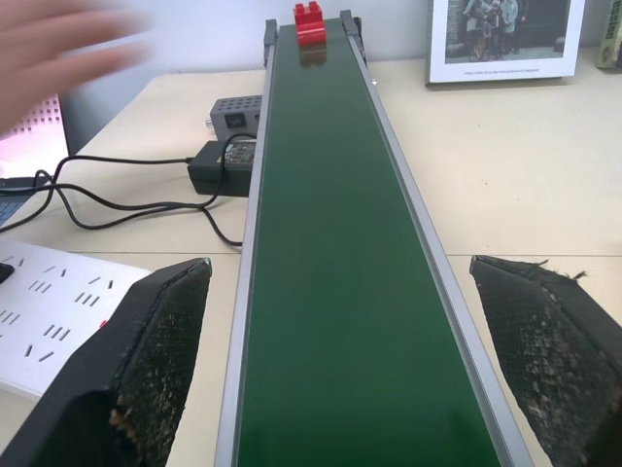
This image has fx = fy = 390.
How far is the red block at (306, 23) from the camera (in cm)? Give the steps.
Real size: about 3.4 cm
Opposite edges: (295, 26), (323, 21)
Size in pixels = sqrt((323 - 295)^2 + (26 - 21)^2) = 28 px
Depth = focal length * real size / size in pixels = 390 * 3.4 / 28 = 47.4 cm
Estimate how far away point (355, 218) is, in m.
0.202
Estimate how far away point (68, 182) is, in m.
0.411
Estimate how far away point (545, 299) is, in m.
0.070
